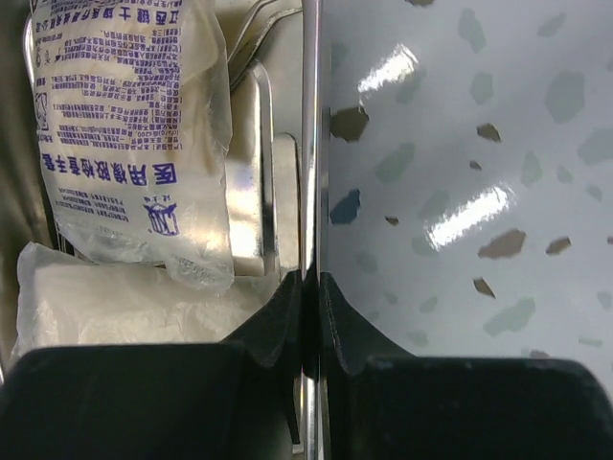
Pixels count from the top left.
Q: Between the surface at (x=123, y=177) and the tray at (x=311, y=144), how far is it, in meters? No need to be exact. Answer in JSON.
A: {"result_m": 0.08}
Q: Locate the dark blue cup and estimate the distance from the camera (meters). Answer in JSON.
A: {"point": null, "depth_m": null}
Q: Give an estimate of the distance between the surface at (x=505, y=247) and the glossy table at (x=498, y=115). I need it in meters. No need to be exact. Answer in JSON.
A: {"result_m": 0.06}
Q: Distance of the surface at (x=90, y=241) from the lens, in meters? No need to be exact. Answer in JSON.
A: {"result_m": 0.17}
